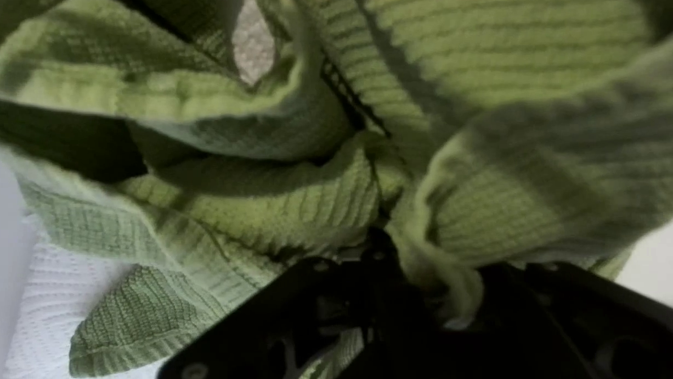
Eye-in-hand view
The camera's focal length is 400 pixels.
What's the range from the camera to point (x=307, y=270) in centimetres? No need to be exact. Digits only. 12
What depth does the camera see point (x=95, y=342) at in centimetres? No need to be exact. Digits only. 19
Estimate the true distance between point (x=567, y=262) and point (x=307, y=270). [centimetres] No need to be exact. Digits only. 8
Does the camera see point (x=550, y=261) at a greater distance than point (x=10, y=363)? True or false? False
